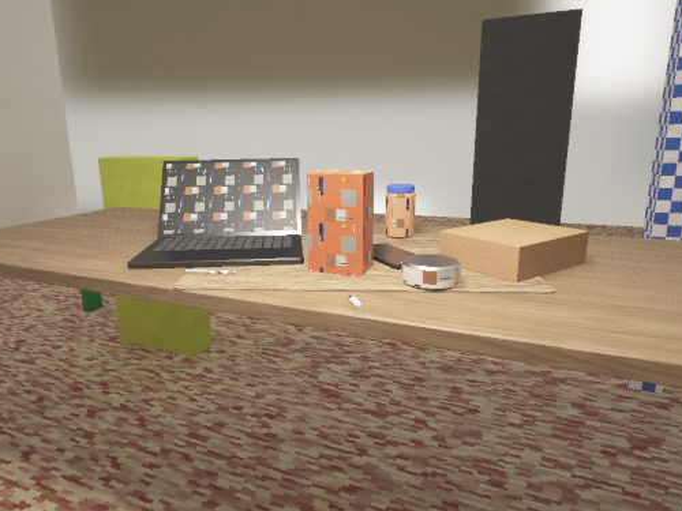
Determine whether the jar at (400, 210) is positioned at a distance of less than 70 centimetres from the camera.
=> No
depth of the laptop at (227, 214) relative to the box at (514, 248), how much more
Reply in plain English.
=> The additional distance from the camera to the laptop at (227, 214), beyond the box at (514, 248), is 30.3 centimetres.
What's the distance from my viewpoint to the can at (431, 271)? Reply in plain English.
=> The camera depth at the can at (431, 271) is 69.1 centimetres.
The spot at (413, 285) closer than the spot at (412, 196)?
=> Yes
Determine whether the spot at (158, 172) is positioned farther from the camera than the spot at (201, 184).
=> Yes
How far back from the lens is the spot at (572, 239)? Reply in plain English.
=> The spot at (572, 239) lies at roughly 80.4 centimetres from the camera.
